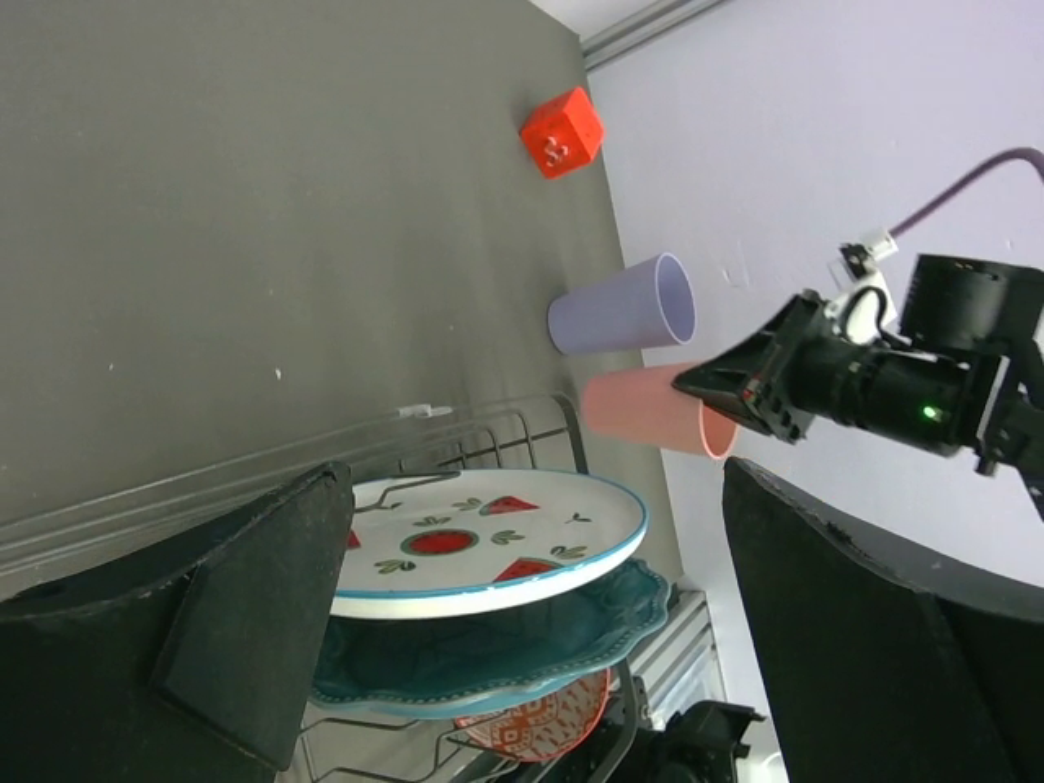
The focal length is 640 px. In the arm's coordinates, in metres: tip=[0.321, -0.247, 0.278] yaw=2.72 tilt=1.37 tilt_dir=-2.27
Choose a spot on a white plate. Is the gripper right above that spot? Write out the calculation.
White plate: at (473, 542)
Where the gripper would land: (93, 548)
Offset right in the image ≈ 0.130 m
Offset up in the image ≈ 0.008 m
Image right, in the arm's axes = (cos(yaw), sin(yaw)) = (cos(2.72), sin(2.72)) = (-0.912, 0.409)
Image up, in the arm's axes = (-sin(yaw), cos(yaw)) = (-0.409, -0.912)
Move = offset right · image right + offset up · image up = 0.130 · (-0.912, 0.409) + 0.008 · (-0.409, -0.912) = (-0.122, 0.046) m
Goal = tip + move = (0.321, -0.247) + (-0.122, 0.046) = (0.199, -0.201) m
Length of the move = √((-0.122)² + 0.046²) = 0.130 m
Lined up (within 0.02 m)? 0.130 ≥ 0.02, so no
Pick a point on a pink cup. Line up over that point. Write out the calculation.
Pink cup: at (632, 406)
Where the gripper would land: (93, 548)
Offset right in the image ≈ 0.373 m
Offset up in the image ≈ 0.156 m
Image right, in the arm's axes = (cos(yaw), sin(yaw)) = (cos(2.72), sin(2.72)) = (-0.912, 0.409)
Image up, in the arm's axes = (-sin(yaw), cos(yaw)) = (-0.409, -0.912)
Move = offset right · image right + offset up · image up = 0.373 · (-0.912, 0.409) + 0.156 · (-0.409, -0.912) = (-0.404, 0.010) m
Goal = tip + move = (0.321, -0.247) + (-0.404, 0.010) = (-0.083, -0.237) m
Length of the move = √((-0.404)² + 0.010²) = 0.404 m
Lined up before moving (within 0.02 m)? 0.404 ≥ 0.02, so no
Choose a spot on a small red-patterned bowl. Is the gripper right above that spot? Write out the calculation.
Small red-patterned bowl: at (542, 729)
Where the gripper would land: (93, 548)
Offset right in the image ≈ 0.240 m
Offset up in the image ≈ -0.094 m
Image right, in the arm's axes = (cos(yaw), sin(yaw)) = (cos(2.72), sin(2.72)) = (-0.912, 0.409)
Image up, in the arm's axes = (-sin(yaw), cos(yaw)) = (-0.409, -0.912)
Move = offset right · image right + offset up · image up = 0.240 · (-0.912, 0.409) + (-0.094) · (-0.409, -0.912) = (-0.180, 0.184) m
Goal = tip + move = (0.321, -0.247) + (-0.180, 0.184) = (0.141, -0.063) m
Length of the move = √((-0.180)² + 0.184²) = 0.257 m
Lined up (within 0.02 m)? 0.257 ≥ 0.02, so no
